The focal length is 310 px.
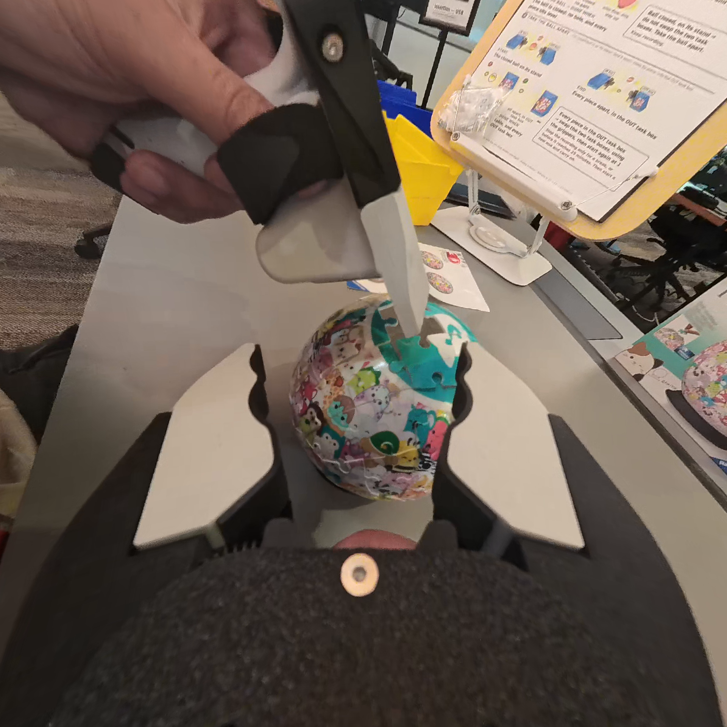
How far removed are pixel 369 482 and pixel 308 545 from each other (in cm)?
8.3

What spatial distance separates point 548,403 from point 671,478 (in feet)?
0.47

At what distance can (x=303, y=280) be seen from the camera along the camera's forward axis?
0.391ft

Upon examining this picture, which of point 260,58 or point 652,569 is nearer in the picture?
point 652,569

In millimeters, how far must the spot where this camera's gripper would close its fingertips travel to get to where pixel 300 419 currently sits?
55

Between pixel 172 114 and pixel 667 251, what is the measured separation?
3.04 meters

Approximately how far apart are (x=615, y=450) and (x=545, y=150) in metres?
0.38

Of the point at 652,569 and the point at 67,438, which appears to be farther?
the point at 67,438

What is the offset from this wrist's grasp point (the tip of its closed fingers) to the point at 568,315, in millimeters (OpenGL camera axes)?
(327, 66, -342)

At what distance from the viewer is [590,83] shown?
38.0 cm

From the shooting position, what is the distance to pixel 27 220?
118.3 cm

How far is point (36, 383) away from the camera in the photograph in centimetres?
27.1

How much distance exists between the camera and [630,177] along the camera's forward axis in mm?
366

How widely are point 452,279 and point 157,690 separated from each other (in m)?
0.48

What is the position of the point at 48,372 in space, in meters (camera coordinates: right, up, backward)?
(-0.288, -0.008, -0.279)

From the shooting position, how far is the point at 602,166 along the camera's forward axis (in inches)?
14.86

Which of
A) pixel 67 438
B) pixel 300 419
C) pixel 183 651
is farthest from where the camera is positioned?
pixel 67 438

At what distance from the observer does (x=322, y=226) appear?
4.35 inches

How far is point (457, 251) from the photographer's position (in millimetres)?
522

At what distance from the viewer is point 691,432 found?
14.79 inches

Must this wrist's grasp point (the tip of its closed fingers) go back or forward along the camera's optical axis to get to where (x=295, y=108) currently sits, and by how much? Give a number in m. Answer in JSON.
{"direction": "back", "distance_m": 0.053}

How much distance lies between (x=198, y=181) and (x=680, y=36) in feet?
1.82

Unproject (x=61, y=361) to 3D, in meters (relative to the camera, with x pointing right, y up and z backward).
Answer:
(-0.285, 0.002, -0.289)

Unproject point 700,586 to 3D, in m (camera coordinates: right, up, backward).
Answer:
(0.284, -0.188, -0.257)

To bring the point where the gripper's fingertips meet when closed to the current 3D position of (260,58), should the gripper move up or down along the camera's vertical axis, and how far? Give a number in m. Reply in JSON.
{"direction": "up", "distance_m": 0.104}

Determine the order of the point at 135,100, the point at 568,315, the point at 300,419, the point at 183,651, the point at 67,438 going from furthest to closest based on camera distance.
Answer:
the point at 568,315 → the point at 67,438 → the point at 300,419 → the point at 135,100 → the point at 183,651

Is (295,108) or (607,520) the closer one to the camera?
(607,520)
